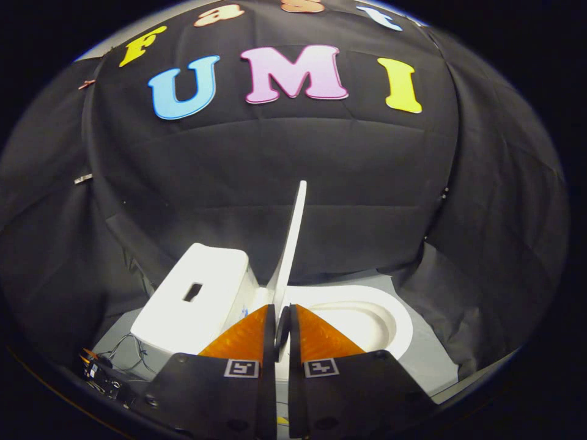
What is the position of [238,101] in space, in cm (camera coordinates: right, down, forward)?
(-19.6, -50.9, 58.5)

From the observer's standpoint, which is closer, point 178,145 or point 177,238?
point 178,145

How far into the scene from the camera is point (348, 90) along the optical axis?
55.9 cm

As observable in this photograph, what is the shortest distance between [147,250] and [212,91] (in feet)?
3.62

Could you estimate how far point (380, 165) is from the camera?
0.73 m

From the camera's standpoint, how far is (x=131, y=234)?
0.91m

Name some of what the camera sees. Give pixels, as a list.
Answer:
- lid (293, 238)
- tank (198, 299)
- bowl (369, 318)

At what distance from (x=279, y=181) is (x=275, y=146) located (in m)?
0.17

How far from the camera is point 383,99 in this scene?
0.56 metres

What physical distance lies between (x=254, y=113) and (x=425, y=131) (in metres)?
0.73

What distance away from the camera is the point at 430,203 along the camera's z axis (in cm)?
83.2

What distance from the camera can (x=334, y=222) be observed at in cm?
89.8

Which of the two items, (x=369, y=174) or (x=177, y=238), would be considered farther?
(x=177, y=238)

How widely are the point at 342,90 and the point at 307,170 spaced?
40.7 cm

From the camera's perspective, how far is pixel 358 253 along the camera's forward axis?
3.323 feet

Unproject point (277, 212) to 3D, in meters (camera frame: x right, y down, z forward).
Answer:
(-0.071, -0.039, 0.869)

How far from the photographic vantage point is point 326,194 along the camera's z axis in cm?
81.6

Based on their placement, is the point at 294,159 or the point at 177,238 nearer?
the point at 294,159
